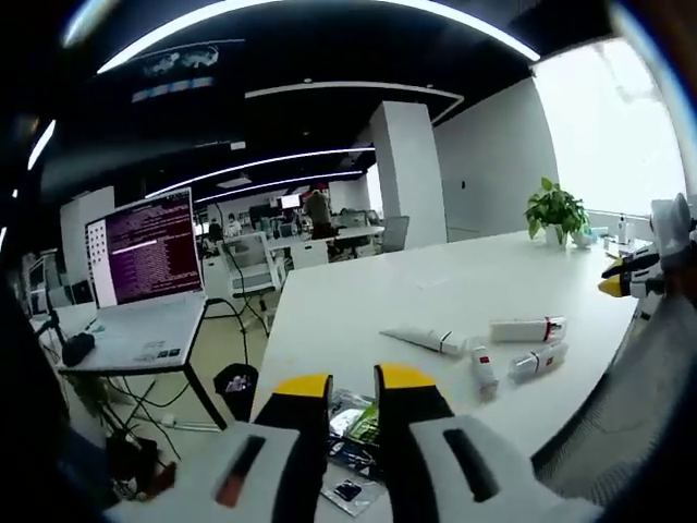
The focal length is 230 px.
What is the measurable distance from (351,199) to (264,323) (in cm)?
418.6

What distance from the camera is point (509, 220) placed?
2.68 metres

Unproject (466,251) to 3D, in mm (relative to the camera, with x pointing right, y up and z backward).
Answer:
(591, 54, -1093)

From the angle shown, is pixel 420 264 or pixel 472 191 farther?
pixel 472 191

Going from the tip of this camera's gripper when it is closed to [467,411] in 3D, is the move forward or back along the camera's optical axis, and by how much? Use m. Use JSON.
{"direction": "forward", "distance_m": 0.104}

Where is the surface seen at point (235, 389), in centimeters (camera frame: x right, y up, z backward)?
(-58.8, -64.2, -91.8)

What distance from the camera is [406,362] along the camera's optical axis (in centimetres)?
36.4

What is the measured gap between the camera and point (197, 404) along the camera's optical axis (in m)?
1.07

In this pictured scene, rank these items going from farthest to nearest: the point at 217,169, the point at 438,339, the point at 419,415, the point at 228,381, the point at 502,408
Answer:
1. the point at 217,169
2. the point at 228,381
3. the point at 438,339
4. the point at 502,408
5. the point at 419,415

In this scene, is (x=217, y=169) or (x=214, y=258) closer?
(x=214, y=258)

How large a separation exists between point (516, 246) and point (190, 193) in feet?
4.61

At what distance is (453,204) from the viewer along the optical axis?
3919 mm

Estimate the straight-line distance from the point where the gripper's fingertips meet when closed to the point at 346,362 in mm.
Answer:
299

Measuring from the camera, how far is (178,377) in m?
1.32

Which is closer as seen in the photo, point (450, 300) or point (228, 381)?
point (450, 300)

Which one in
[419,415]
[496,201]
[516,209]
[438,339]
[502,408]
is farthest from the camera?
[496,201]

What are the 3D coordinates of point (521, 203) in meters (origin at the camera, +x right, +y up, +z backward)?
(2.239, 0.776, -2.393)

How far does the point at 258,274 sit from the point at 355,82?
8.374 ft

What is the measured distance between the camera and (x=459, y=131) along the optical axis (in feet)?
10.81

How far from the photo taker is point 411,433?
2.22 inches

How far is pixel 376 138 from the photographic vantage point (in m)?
3.32

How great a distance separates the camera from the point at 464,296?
22.83 inches

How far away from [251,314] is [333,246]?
4.442ft

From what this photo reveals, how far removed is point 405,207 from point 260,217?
11.677 feet

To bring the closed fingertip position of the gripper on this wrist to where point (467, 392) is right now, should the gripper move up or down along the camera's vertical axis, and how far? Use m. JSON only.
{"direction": "down", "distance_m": 0.137}

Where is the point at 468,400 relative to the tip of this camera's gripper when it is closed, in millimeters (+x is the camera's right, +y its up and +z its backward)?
(163, -141, -122)

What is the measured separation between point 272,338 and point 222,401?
46.96 inches
